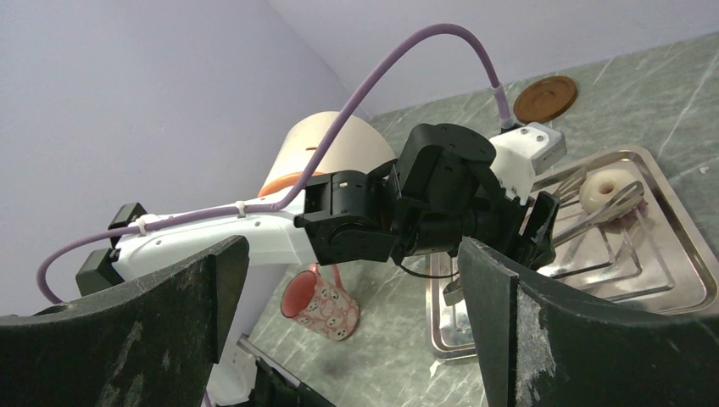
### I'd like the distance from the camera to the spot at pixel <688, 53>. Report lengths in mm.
544 mm

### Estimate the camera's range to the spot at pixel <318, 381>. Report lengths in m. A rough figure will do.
0.65 m

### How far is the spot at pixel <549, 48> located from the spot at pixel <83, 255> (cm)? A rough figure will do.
95 cm

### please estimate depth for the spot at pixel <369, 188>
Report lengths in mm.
331 mm

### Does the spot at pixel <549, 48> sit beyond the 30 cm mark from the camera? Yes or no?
Yes

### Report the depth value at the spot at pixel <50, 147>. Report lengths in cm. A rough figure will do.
64 cm

